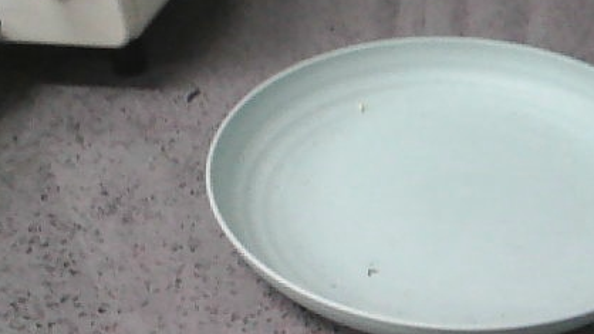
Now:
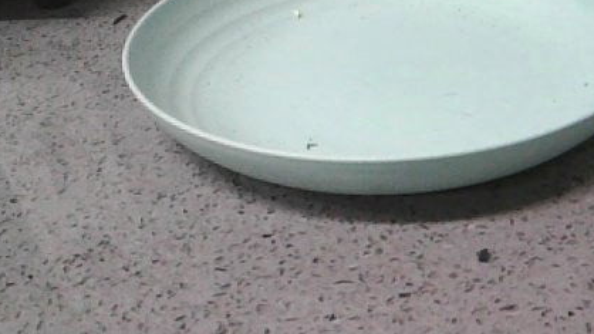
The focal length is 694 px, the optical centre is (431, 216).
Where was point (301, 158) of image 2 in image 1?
[371, 319]
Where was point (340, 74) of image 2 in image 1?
[400, 185]
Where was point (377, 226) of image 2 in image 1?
out of view
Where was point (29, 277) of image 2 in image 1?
out of view
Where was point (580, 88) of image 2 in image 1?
out of view
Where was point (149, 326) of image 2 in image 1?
out of view
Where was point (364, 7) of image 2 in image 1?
[424, 104]
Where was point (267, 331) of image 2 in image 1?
out of view
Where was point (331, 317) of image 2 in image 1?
out of view
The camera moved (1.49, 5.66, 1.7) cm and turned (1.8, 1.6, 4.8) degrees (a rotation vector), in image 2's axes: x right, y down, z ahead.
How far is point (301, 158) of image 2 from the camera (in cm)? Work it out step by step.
In image 1: (371, 319)
Lens distortion: small
Without the rotation = (371, 319) rotated by (-1.8, -1.6, -4.8) degrees = (361, 347)
Disparity in y = 347 − 158 = 189 px
Pixels from centre = 347 − 216 = 131 px
Depth = (focal length × move down − pixels from centre × move ahead) ÷ disparity = (694 × 5.66 − 131 × 1.7) ÷ 189 = (3928.04 − 222.7) ÷ 189 = 3705.34 ÷ 189 = 19.6 cm
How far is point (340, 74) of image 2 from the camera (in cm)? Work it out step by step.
In image 1: (400, 185)
Lens distortion: small
Without the rotation = (400, 185) rotated by (-1.8, -1.6, -4.8) degrees = (379, 210)
Disparity in y = 210 − 74 = 136 px
Pixels from centre = 210 − 216 = -6 px
Depth = (focal length × move down − pixels from centre × move ahead) ÷ disparity = (694 × 5.66 − (-6) × 1.7) ÷ 136 = (3928.04 − (-10.2)) ÷ 136 = 3938.24 ÷ 136 = 29.0 cm
